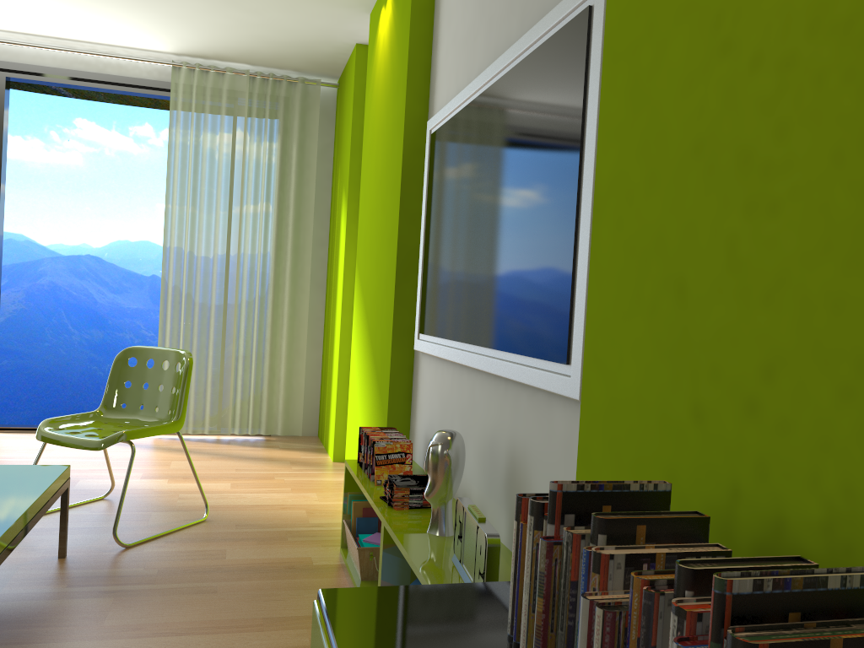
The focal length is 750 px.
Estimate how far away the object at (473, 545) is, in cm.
177.4
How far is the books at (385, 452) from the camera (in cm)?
284.0
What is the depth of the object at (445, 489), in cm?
214.2
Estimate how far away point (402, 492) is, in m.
2.408
